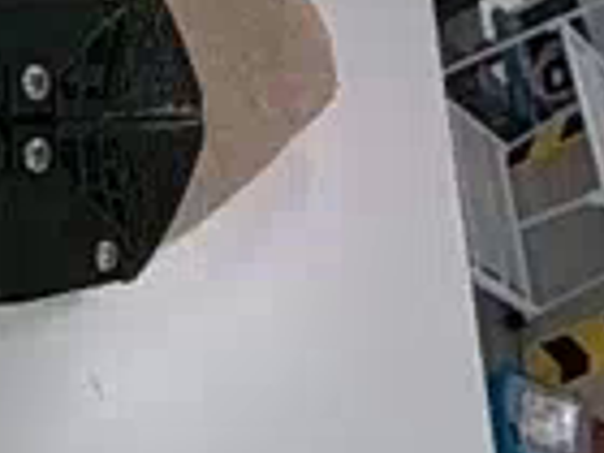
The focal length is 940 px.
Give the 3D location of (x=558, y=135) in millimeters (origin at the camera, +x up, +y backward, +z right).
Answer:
(252, -2586, 724)

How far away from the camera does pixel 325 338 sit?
45.0 centimetres

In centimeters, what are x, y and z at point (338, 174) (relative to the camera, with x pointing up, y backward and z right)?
(2.8, -51.5, 2.1)

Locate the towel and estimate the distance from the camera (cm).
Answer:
(256, 32), 40.6 cm

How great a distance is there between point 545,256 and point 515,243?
0.086 meters

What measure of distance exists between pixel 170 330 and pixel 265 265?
0.229 feet

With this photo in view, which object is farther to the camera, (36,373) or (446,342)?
(446,342)

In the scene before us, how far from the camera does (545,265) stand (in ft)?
7.894

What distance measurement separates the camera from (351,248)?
49.6cm

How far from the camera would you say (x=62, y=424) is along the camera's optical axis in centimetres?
33.2

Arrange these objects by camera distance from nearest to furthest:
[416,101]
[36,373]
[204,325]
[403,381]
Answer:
[36,373] → [204,325] → [403,381] → [416,101]

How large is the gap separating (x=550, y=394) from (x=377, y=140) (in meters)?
1.757

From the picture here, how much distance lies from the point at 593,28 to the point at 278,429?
2.518 m

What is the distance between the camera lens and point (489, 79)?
2.869 meters

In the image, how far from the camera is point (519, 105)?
277.6 cm

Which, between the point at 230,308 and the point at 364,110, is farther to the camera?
the point at 364,110

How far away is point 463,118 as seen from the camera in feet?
8.234

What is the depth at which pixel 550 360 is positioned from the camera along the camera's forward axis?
234.6 centimetres
